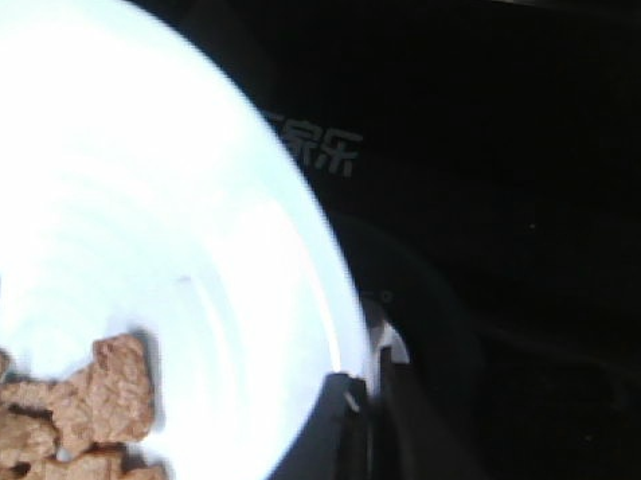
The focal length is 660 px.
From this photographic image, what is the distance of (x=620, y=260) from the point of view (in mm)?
185

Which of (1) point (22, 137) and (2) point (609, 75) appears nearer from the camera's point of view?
(1) point (22, 137)

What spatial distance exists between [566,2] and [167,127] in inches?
5.43

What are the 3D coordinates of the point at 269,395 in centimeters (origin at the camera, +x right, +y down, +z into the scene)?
(-1.0, 3.2, 13.7)

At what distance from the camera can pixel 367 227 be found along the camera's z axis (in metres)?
0.210

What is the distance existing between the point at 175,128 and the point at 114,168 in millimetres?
22

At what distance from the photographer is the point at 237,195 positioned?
5.33 inches

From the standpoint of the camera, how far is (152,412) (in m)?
0.152

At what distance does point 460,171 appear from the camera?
20.5cm

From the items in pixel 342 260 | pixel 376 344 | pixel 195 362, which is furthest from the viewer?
pixel 376 344

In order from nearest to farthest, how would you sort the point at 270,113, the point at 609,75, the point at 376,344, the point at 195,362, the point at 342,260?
1. the point at 342,260
2. the point at 195,362
3. the point at 376,344
4. the point at 609,75
5. the point at 270,113

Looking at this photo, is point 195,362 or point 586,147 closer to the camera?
point 195,362

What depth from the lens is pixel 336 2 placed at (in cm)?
23.2

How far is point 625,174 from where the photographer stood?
190 millimetres

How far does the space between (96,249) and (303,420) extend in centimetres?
6.6

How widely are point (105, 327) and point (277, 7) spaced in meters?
0.135

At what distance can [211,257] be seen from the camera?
0.145 metres

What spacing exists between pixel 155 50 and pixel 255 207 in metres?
0.037

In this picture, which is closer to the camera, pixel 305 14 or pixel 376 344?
pixel 376 344

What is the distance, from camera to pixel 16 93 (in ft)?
0.509

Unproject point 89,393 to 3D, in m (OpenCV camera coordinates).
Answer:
(-0.052, 0.035, 0.154)

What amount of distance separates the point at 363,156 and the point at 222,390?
99 millimetres

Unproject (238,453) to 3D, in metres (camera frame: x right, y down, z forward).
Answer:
(-0.017, 0.045, 0.143)
